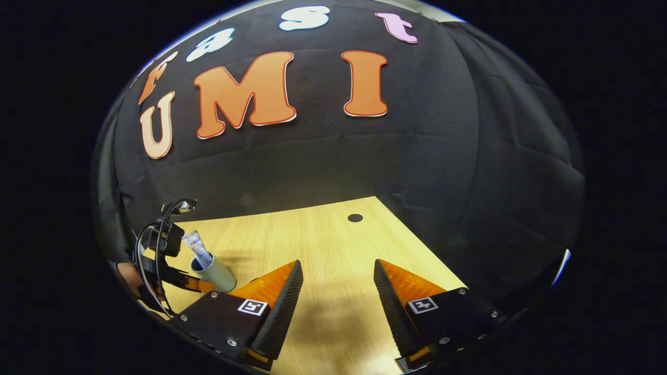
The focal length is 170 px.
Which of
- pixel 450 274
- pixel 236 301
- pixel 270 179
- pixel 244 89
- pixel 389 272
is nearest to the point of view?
pixel 236 301

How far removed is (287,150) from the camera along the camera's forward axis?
1.819 ft

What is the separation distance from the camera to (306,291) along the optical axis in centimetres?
31.4

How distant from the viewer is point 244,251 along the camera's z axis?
44.5 centimetres

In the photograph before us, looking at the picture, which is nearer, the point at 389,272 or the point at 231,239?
the point at 389,272

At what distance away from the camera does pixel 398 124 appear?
22.10 inches

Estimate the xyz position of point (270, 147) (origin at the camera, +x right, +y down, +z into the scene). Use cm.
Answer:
(-22.2, -17.5, 53.8)

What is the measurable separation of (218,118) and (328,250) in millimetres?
631

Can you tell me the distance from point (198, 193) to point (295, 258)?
0.543 meters

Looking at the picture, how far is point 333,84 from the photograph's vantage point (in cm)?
45.5

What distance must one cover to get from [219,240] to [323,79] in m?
0.743

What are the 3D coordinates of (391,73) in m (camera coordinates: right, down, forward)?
(0.214, -0.499, 0.448)

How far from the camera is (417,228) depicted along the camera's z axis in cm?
79.8

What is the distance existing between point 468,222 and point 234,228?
3.346 ft

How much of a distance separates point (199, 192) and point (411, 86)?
3.310 feet

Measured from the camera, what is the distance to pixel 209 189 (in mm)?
561

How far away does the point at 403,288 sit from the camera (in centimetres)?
8.7

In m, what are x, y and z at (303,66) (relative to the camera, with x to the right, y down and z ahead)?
(-0.104, -0.474, 0.401)

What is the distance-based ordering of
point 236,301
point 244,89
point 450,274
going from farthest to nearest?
point 244,89, point 450,274, point 236,301

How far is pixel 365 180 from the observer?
0.668 metres

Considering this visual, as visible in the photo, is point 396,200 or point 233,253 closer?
point 233,253

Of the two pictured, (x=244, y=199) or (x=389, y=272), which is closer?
(x=389, y=272)

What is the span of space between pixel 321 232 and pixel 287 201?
0.226m
